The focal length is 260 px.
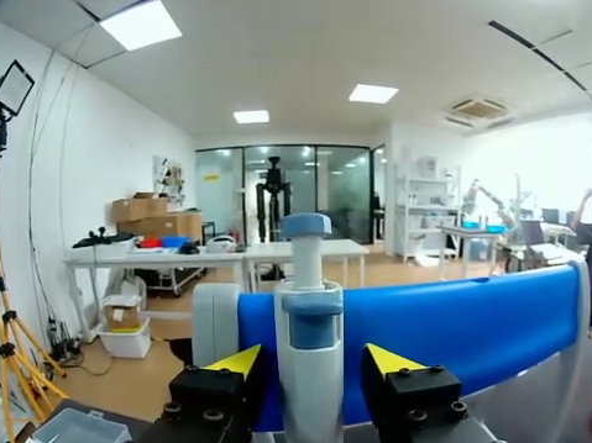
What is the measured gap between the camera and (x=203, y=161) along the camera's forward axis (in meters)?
5.65

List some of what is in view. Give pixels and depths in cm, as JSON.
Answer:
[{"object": "pipette", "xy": [310, 433], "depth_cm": 7.3}]

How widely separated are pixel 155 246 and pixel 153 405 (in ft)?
3.55

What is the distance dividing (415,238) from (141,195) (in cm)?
431.6

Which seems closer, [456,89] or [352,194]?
[456,89]

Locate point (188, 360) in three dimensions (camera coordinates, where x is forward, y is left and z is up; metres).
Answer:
(0.855, 0.430, -0.528)

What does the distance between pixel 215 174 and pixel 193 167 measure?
547 mm

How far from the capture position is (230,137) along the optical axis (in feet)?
18.29

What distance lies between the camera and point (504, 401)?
24.5 cm

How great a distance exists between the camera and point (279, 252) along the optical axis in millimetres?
1682

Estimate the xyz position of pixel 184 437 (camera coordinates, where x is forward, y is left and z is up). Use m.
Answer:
(0.050, 0.033, -0.058)

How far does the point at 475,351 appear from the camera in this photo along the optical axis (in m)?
0.10

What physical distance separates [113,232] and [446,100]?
4771 mm

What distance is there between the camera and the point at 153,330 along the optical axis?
6.359 feet

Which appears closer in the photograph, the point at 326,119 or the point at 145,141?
the point at 145,141

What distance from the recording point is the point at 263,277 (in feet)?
10.25

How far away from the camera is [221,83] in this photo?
2.96 meters

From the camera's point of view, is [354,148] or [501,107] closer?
[501,107]
